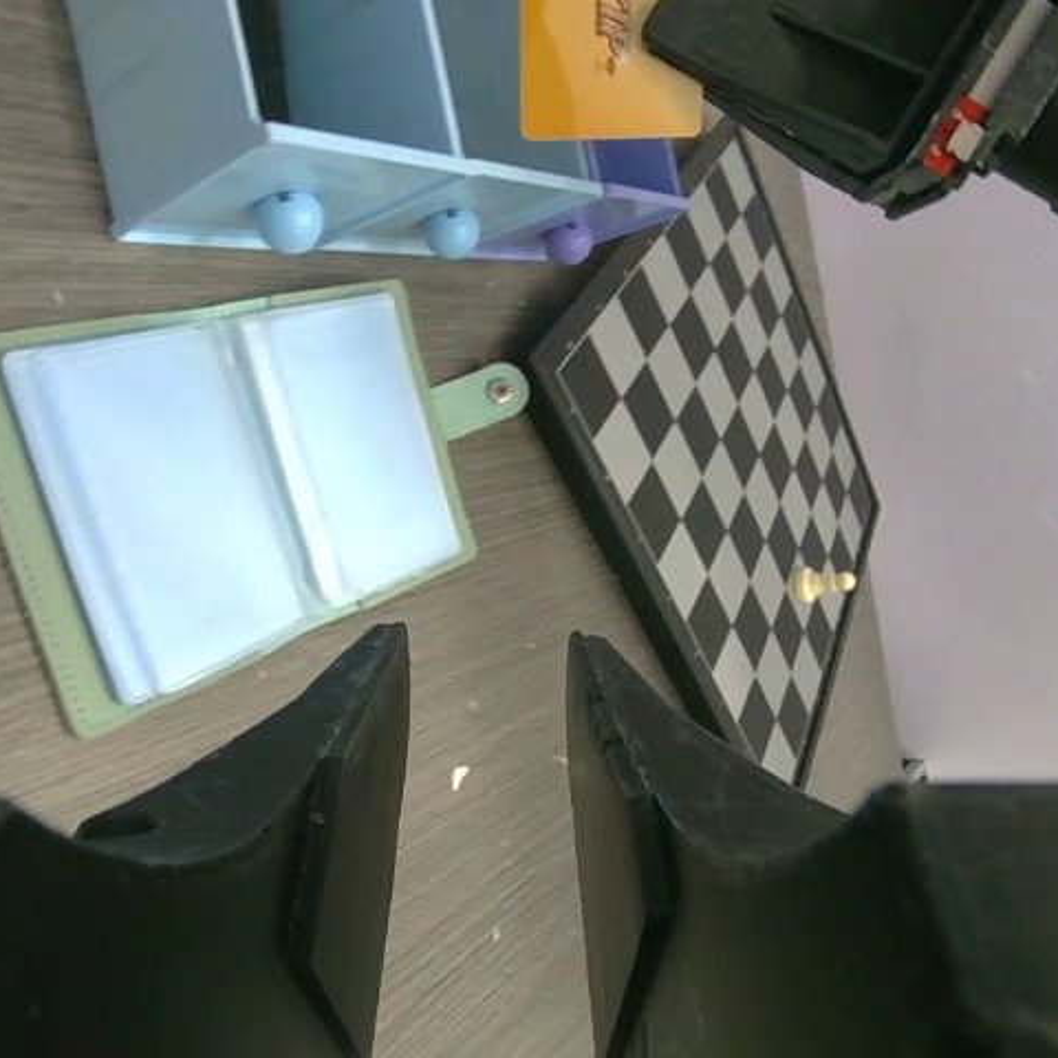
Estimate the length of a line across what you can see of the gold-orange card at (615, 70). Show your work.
Actual size ≈ 4.7 cm
Endpoints: (521, 70), (677, 70)
Apparent size = 677 - 521 = 156 px
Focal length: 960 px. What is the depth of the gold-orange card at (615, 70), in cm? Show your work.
Depth = focal length * actual size / apparent size = 960 * 4.7 / 156 = 28.9 cm
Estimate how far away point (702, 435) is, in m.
0.497
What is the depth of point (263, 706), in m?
0.288
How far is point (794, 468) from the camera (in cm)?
59.6
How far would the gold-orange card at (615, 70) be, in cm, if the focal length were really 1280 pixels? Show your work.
Depth = focal length * actual size / apparent size = 1280 * 4.7 / 156 = 38.6 cm
